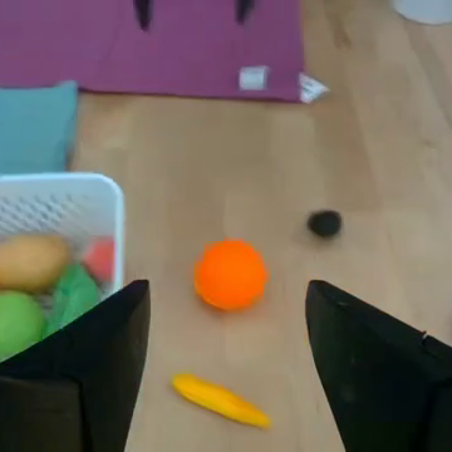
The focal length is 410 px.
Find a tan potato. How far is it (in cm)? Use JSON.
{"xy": [30, 258], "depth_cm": 28.8}
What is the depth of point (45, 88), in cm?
44.7
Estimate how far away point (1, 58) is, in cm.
48.2
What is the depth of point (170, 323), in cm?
30.0
